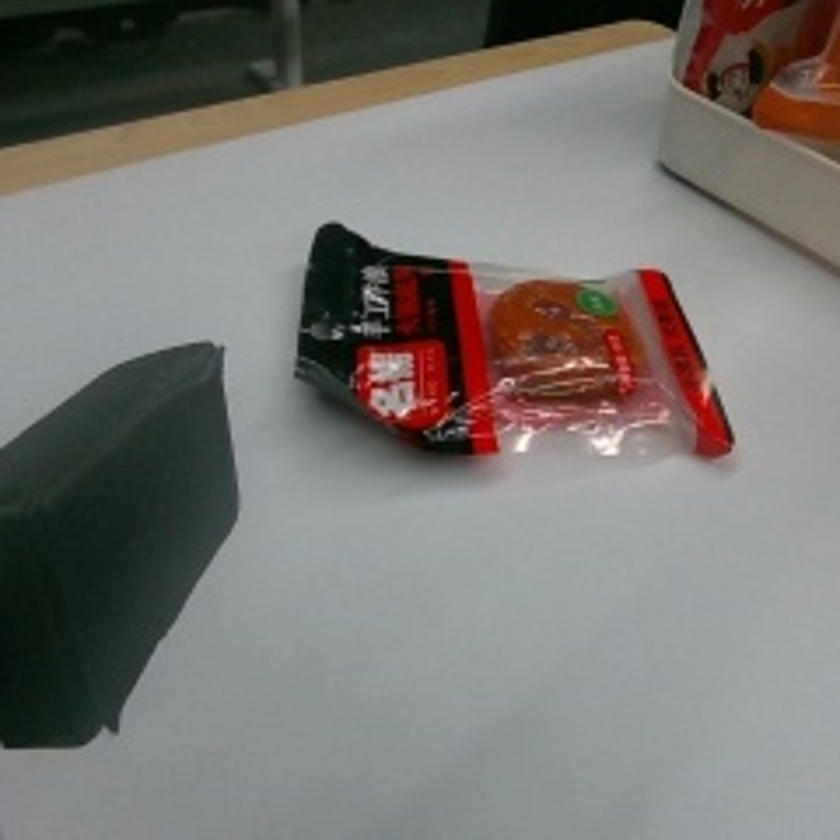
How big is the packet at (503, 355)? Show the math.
True span ≈ 15.4 cm
Endpoints: (302, 326), (711, 385)
Span in pixels = √((711 − 302)² + (385 − 326)²) = 413 px
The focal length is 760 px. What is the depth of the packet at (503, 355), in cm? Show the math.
Distance from the camera = focal length × true span / span in pixels = 760 × 15.4 / 413 = 28.3 cm
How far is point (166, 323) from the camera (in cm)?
28.8
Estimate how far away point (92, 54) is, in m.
1.793
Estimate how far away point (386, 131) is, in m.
0.419
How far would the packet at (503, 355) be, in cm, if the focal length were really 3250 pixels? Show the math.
Distance from the camera = focal length × true span / span in pixels = 3250 × 15.4 / 413 = 121.2 cm
